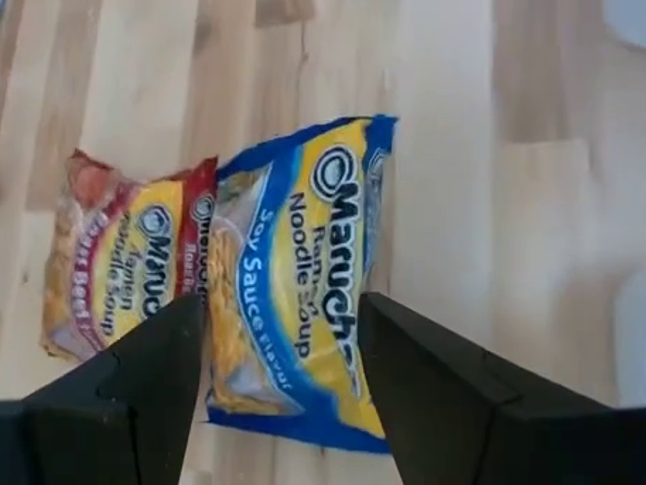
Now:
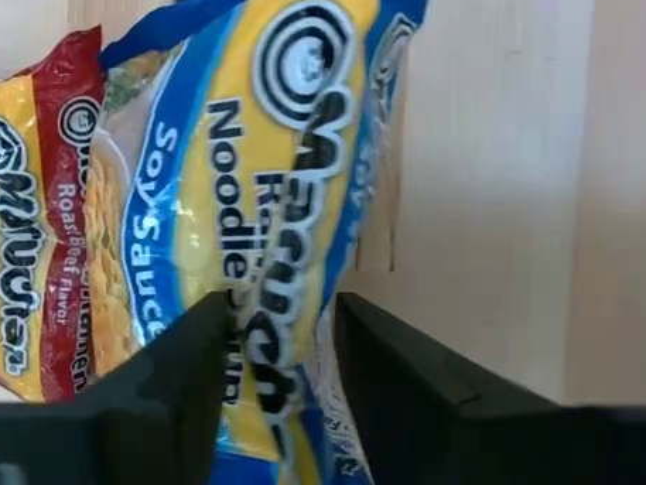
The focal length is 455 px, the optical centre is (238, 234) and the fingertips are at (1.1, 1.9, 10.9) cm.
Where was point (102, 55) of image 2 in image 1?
[216, 172]
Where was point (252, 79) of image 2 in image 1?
[310, 181]
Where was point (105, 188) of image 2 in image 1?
[223, 248]
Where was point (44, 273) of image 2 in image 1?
[168, 300]
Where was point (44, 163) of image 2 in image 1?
[180, 231]
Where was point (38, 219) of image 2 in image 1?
[168, 266]
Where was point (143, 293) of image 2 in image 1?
[248, 301]
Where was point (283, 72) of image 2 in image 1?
[324, 177]
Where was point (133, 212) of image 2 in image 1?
[244, 256]
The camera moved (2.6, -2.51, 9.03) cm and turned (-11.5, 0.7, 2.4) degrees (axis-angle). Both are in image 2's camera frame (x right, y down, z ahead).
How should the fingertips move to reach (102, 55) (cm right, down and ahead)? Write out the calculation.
Match in image 1: (216, 172)
Lens distortion: small
Corrected for the turn = (216, 172) rotated by (11.5, -0.7, -2.4) degrees = (204, 76)
Shift in x = 204 - 102 = 102 px
Pixels from centre = 204 - 238 = -34 px
Depth = (focal length * move right - pixels from centre * move ahead) / shift = (455 * 2.6 - (-34) * 9.03) / 102 = (1183 - (-307.02)) / 102 = 1490.02 / 102 = 14.6 cm
Right of the camera = (x - centre x) * depth / focal length = (102 - 238) * 14.6 / 455 = -4.4 cm
Down from the camera = (y - centre y) * depth / focal length = (55 - 234) * 14.6 / 455 = -5.7 cm
Offset = (right, down, depth) - fingertips = (-4.4, -5.7, 14.6) - (1.1, 1.9, 10.9) = (-5.5, -7.6, 3.7) cm
Is that point where the fingertips would close? no
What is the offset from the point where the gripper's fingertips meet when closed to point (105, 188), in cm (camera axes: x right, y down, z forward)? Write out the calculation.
Match in image 1: (223, 248)
Lens distortion: small
Corrected for the turn = (223, 248) rotated by (11.5, -0.7, -2.4) degrees = (216, 157)
Shift in x = 216 - 105 = 111 px
Pixels from centre = 216 - 238 = -22 px
Depth = (focal length * move right - pixels from centre * move ahead) / shift = (455 * 2.6 - (-22) * 9.03) / 111 = (1183 - (-198.66)) / 111 = 1381.66 / 111 = 12.4 cm
Right of the camera = (x - centre x) * depth / focal length = (105 - 238) * 12.4 / 455 = -3.6 cm
Down from the camera = (y - centre y) * depth / focal length = (188 - 234) * 12.4 / 455 = -1.3 cm
Offset = (right, down, depth) - fingertips = (-3.6, -1.3, 12.4) - (1.1, 1.9, 10.9) = (-4.7, -3.2, 1.5) cm
Is that point where the fingertips would close? no
